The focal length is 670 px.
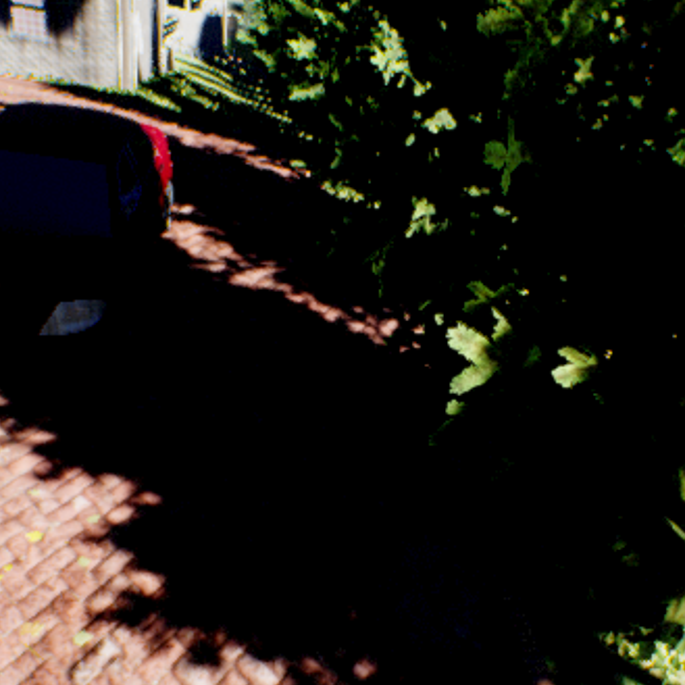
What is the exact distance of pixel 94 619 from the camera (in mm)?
4543

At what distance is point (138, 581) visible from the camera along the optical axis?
4844mm

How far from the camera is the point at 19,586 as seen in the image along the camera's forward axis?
470 centimetres

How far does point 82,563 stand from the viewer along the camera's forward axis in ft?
16.2

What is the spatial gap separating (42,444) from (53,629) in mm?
1921

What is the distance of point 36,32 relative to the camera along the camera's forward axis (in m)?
24.4

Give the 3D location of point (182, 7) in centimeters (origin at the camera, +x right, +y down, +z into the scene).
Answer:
(-1365, -2880, 6459)

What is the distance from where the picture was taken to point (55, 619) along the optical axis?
4509 millimetres

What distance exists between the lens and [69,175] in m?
7.32

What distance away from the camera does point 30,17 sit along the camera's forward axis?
79.5 feet

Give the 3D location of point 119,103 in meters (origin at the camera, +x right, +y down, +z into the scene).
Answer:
(-5.30, -5.62, 17.66)

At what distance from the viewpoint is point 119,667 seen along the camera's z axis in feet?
14.0

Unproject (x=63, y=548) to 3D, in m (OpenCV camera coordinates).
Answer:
(-2.06, 1.59, 5.02)
